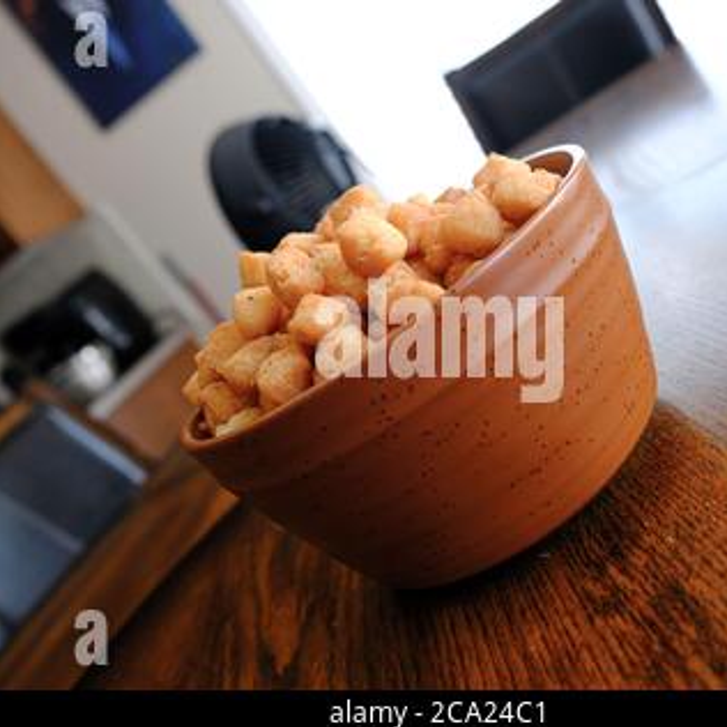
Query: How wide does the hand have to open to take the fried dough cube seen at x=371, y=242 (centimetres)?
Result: 2.0 centimeters
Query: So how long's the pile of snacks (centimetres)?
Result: 13.1 centimeters
